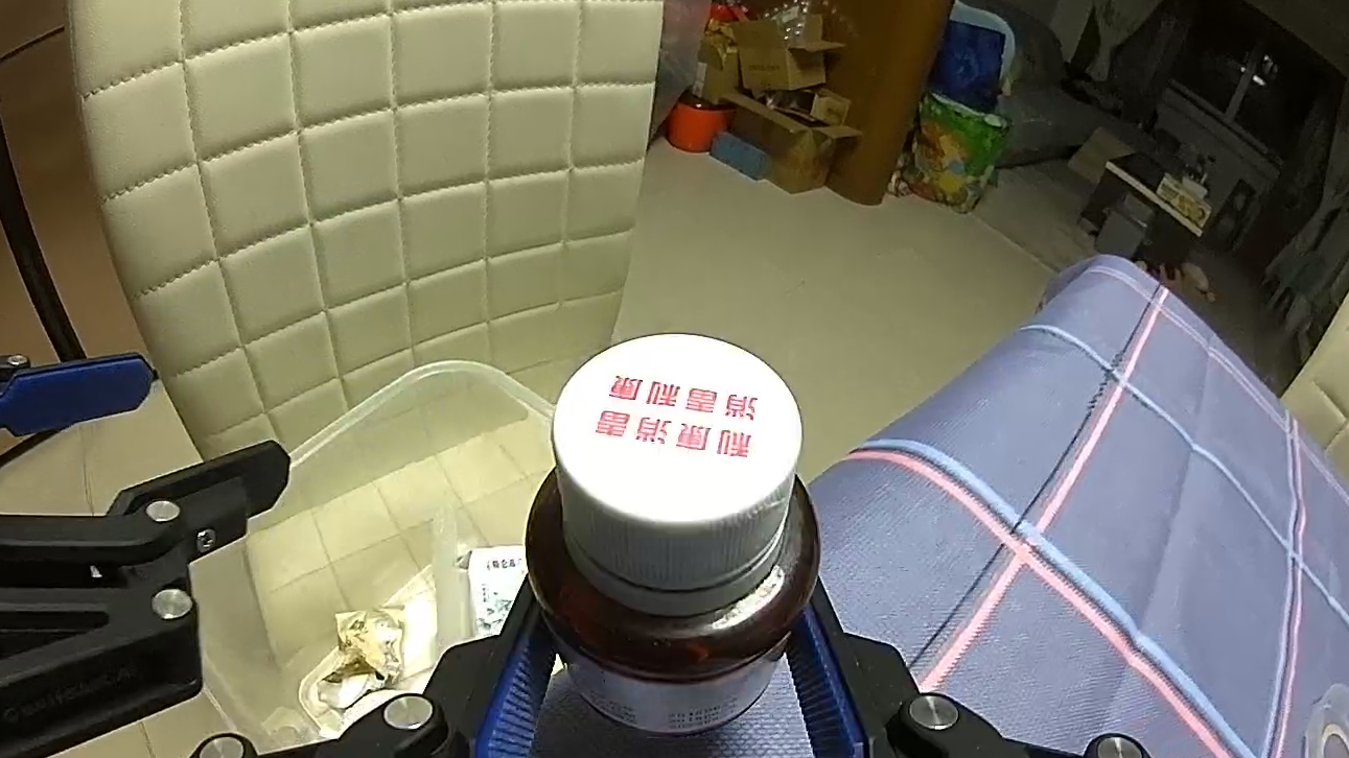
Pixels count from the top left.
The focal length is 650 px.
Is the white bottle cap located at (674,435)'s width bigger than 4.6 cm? no
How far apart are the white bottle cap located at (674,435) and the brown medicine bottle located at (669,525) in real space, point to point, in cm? 1.1 cm
